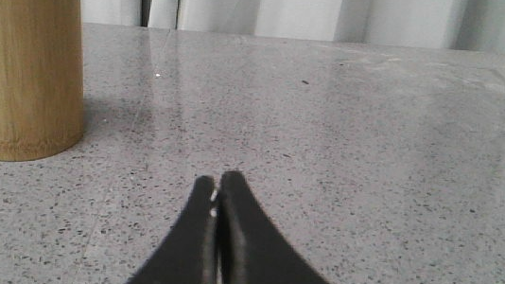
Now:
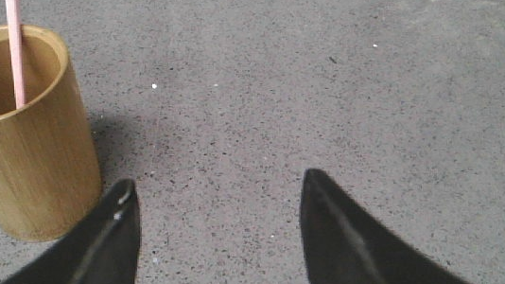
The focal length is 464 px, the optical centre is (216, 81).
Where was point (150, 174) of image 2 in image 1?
[132, 130]
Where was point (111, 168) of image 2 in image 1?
[93, 124]
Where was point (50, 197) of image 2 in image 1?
[39, 89]
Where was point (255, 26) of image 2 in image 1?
[234, 62]
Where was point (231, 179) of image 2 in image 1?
[211, 137]
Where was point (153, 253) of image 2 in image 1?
[131, 173]
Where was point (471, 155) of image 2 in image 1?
[439, 136]
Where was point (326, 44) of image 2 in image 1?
[299, 75]
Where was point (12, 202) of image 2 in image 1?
[2, 84]
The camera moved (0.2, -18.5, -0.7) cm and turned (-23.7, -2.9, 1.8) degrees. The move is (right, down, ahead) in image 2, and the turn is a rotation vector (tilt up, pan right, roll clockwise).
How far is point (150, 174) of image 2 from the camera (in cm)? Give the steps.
Same point in image 1: (132, 130)
Lens distortion: small
Corrected for the turn = (132, 130) rotated by (23.7, 2.9, -1.8) degrees = (152, -64)
Disparity in y = -64 − 174 = -238 px
Pixels from centre = -64 − 81 = -145 px
Depth = (focal length × move down − pixels from centre × move ahead) ÷ disparity = (464 × (-18.5) − (-145) × (-0.7)) ÷ (-238) = (-8584 − 101.5) ÷ (-238) = -8685.5 ÷ (-238) = 36.5 cm
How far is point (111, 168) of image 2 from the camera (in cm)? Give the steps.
Same point in image 1: (93, 124)
Lens distortion: small
Corrected for the turn = (93, 124) rotated by (23.7, 2.9, -1.8) degrees = (111, -69)
Disparity in y = -69 − 168 = -237 px
Pixels from centre = -69 − 81 = -150 px
Depth = (focal length × move down − pixels from centre × move ahead) ÷ disparity = (464 × (-18.5) − (-150) × (-0.7)) ÷ (-237) = (-8584 − 105) ÷ (-237) = -8689 ÷ (-237) = 36.7 cm
